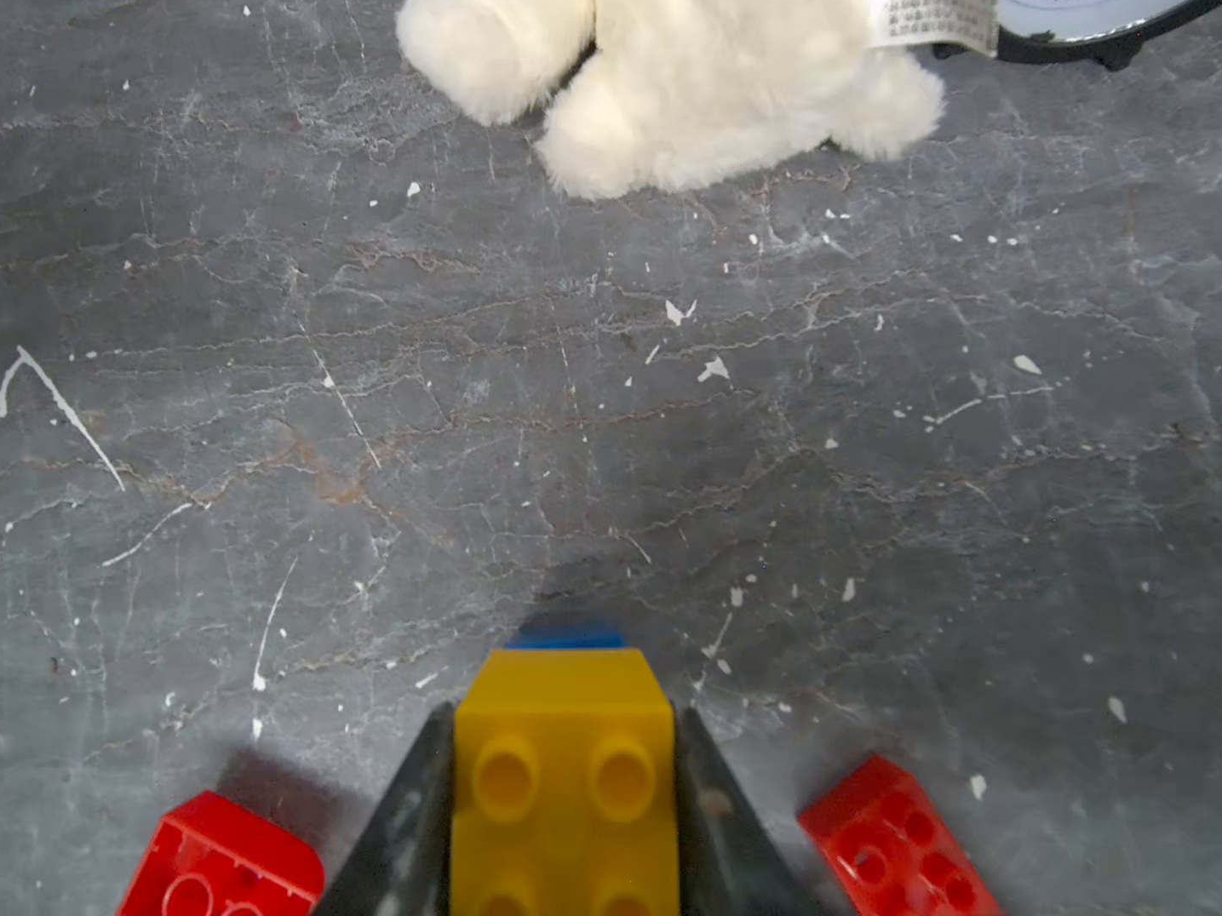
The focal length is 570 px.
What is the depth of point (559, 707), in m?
0.078
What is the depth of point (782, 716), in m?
0.177
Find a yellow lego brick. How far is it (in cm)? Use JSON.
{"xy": [561, 821], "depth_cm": 7.4}
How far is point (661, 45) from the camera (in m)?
0.169
